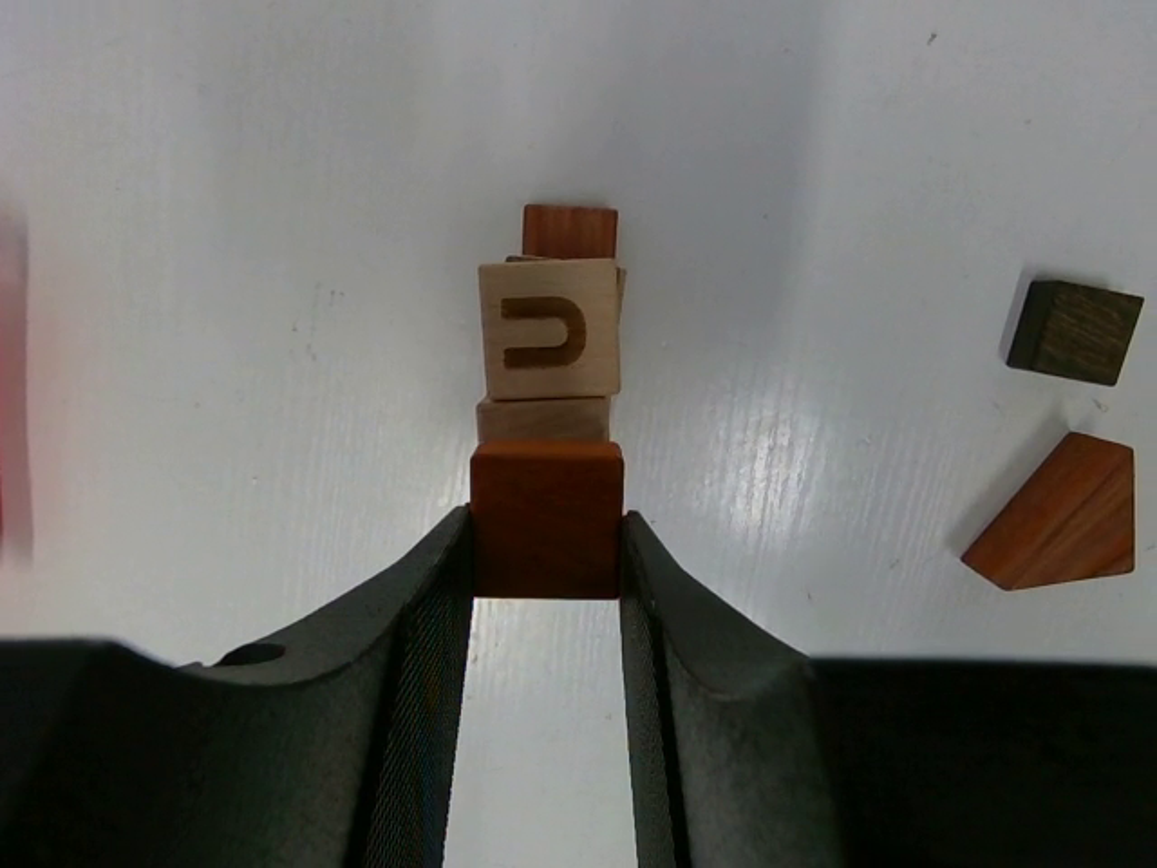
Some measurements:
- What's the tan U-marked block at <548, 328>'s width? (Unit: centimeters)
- Somewhere near 2.9 centimeters.
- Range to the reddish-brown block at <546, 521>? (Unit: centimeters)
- Its depth is about 14.1 centimeters.
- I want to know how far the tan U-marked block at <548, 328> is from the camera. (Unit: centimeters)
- It's about 15.3 centimeters away.
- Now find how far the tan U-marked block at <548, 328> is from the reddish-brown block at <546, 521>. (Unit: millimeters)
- Looks like 42 millimeters.
